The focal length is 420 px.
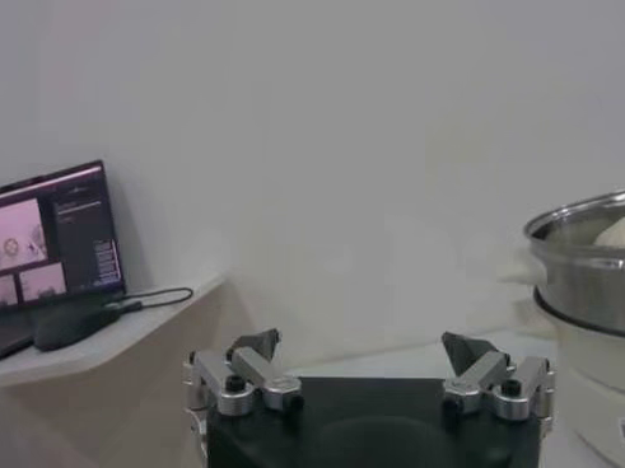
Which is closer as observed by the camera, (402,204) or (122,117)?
(402,204)

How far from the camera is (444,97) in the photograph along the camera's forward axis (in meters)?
0.680

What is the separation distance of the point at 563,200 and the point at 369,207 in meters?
0.320

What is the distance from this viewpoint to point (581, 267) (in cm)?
33.5

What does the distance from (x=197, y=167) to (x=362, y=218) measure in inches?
12.79

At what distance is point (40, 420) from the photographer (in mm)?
961

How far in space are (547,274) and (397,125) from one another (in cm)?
40.2

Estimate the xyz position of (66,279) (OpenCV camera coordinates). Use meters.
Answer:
(-0.467, 0.086, 0.833)

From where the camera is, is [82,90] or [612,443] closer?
[612,443]

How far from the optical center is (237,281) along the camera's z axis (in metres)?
0.814

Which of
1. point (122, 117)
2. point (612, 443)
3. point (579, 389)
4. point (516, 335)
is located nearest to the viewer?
point (612, 443)

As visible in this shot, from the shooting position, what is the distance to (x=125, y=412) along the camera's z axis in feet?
2.978

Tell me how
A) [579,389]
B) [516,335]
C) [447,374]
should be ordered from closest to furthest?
[579,389] < [447,374] < [516,335]

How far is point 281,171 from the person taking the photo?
2.516 ft

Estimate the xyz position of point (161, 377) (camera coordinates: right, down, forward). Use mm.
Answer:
(-308, 292, 877)

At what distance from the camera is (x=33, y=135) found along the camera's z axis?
886 mm

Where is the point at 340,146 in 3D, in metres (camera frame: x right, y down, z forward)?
(0.050, -0.153, 0.734)

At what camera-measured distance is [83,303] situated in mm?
789

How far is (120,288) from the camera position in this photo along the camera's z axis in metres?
0.806

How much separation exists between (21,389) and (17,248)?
332 mm

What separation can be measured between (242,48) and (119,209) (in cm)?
39.5

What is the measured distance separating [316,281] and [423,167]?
0.281 m

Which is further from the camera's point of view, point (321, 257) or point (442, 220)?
point (321, 257)
